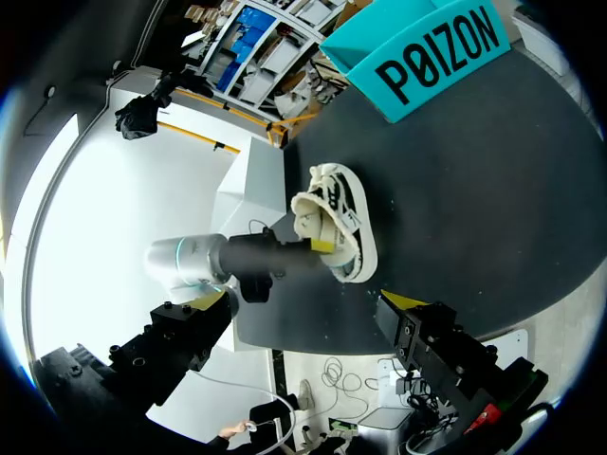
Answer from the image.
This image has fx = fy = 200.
Q: The shoe located at column 332, row 212 — how wide is it in reality? Tell me briefly.
A: Best guess: 13.4 cm.
Q: From the camera, how far is the white box located at column 283, row 54? Tell me briefly.
A: Somewhere near 147.9 cm.
